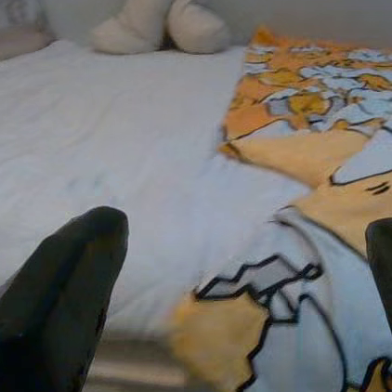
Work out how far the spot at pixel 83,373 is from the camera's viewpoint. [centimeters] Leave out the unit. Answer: 7.5
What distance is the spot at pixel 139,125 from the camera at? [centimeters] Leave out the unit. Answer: 69.3
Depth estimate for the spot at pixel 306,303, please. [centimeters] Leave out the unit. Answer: 32.3
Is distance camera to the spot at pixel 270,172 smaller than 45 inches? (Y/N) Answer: Y
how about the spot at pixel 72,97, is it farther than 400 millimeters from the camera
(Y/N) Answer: Y
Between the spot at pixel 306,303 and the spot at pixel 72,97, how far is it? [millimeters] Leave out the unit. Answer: 717
